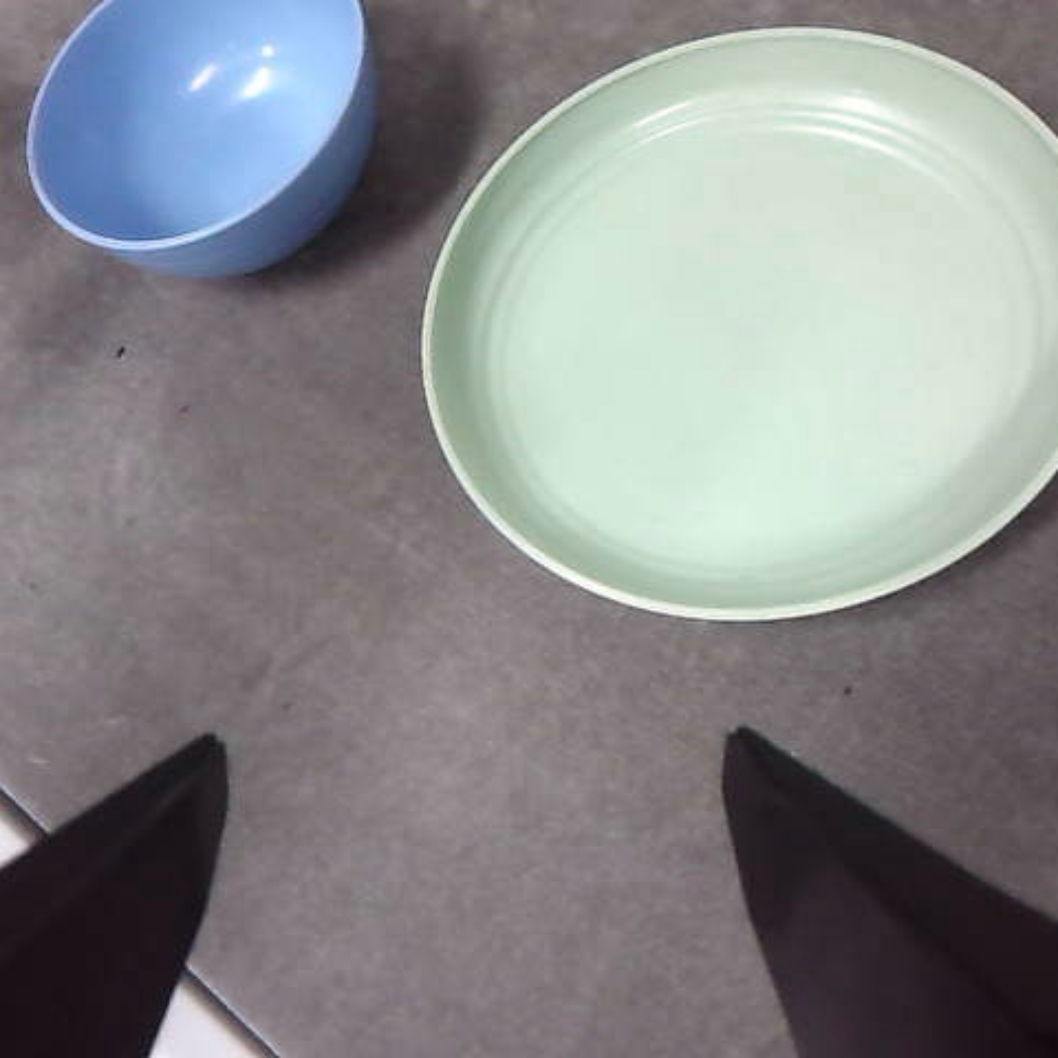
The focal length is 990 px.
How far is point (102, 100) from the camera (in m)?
0.40
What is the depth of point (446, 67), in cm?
40.0
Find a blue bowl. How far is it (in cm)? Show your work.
Location: (199, 137)
Edges: (27, 137), (371, 137)
Span in the image = 371 - 27 = 344 px
Physical span: about 13.1 cm
Distance = focal length * physical span / span in the image = 990 * 13.1 / 344 = 37.7 cm
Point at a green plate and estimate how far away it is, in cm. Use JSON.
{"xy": [772, 309], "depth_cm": 32.2}
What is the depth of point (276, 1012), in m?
0.29
